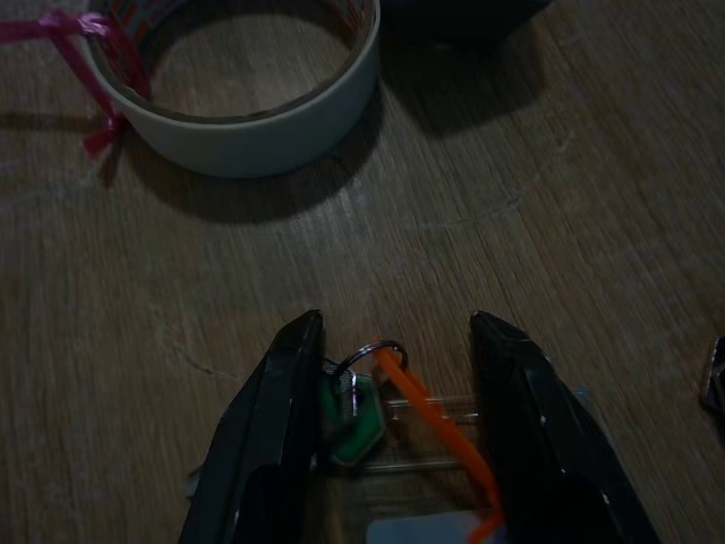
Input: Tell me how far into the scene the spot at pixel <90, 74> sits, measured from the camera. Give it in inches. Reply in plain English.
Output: 4.8 inches or so.
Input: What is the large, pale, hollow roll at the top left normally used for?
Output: It is normally used for sticking things together or masking off surfaces.
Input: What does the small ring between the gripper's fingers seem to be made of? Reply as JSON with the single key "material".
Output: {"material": "metal"}
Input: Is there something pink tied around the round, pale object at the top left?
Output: Yes, there is.
